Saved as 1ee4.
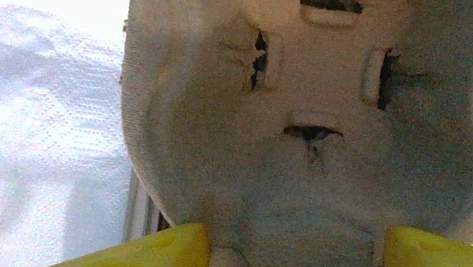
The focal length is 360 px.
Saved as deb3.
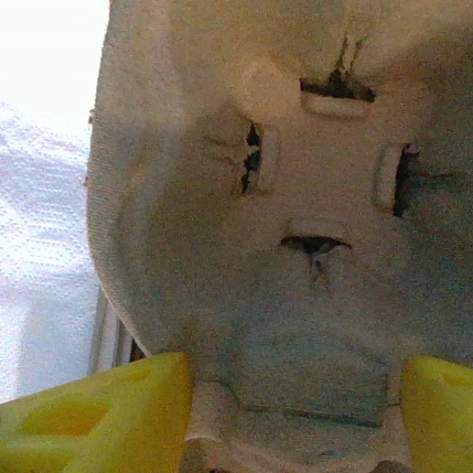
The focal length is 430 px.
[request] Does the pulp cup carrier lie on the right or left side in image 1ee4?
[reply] Right.
